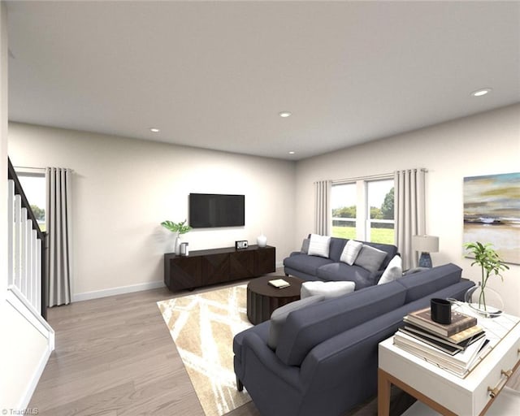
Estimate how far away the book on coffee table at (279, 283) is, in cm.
303.9
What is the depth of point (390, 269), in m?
2.457
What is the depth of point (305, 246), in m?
4.793
